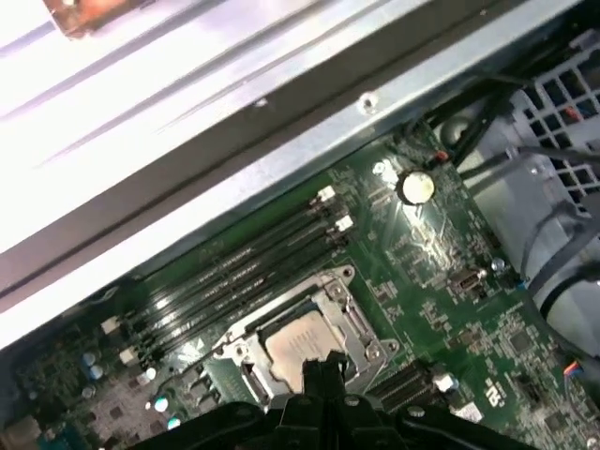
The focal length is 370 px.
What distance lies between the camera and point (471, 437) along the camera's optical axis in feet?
0.316

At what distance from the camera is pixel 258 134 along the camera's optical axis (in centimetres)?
8.5

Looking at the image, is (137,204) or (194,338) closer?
(137,204)

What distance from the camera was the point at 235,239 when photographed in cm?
23.5

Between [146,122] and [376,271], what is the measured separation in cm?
18.5

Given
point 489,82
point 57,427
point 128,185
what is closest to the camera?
point 128,185

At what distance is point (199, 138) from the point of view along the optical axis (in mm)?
84

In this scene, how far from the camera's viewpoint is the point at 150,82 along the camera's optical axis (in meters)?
0.252

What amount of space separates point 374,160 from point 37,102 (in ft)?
0.749

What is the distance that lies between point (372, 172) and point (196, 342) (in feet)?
0.516

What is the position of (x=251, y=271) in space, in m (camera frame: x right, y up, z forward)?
(-0.030, -0.026, 0.235)

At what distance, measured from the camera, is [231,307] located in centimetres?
23.5

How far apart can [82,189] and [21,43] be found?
0.105 m

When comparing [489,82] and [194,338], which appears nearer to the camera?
[194,338]

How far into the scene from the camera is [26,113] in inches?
9.66

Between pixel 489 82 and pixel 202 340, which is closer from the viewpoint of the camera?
pixel 202 340

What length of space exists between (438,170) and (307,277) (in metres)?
0.111

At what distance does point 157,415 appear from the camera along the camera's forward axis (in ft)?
0.764

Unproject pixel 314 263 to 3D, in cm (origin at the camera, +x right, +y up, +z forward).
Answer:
(1.0, -2.1, 23.6)

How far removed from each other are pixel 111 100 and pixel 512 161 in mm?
282

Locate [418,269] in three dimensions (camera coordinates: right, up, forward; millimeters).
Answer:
(78, -26, 243)

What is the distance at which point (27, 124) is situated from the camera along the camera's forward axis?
24.6 cm

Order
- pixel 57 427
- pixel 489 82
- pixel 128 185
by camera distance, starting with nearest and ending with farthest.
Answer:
pixel 128 185 → pixel 57 427 → pixel 489 82
